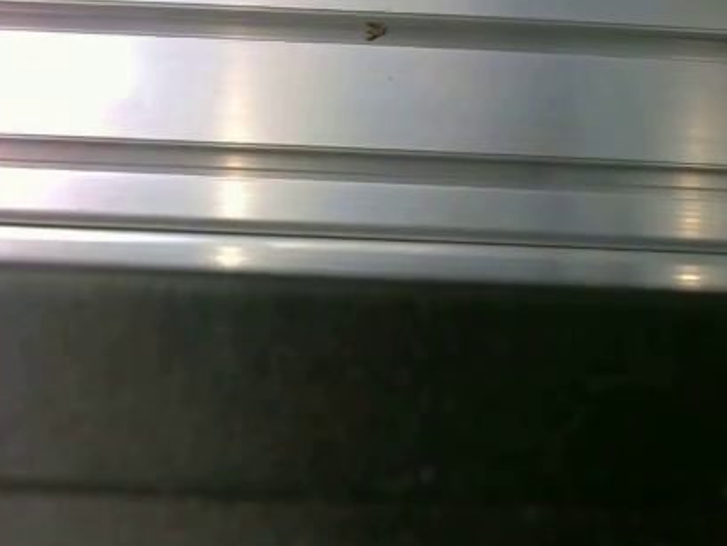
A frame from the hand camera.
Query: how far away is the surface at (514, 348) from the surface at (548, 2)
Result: 10.2 cm
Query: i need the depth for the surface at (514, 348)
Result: 19.6 cm
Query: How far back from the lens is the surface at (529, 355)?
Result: 19.6 cm
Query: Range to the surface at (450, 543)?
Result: 19.3 cm
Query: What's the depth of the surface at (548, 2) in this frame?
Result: 20.2 cm
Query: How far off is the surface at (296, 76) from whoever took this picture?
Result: 20.8 cm
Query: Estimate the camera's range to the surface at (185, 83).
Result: 21.0 cm
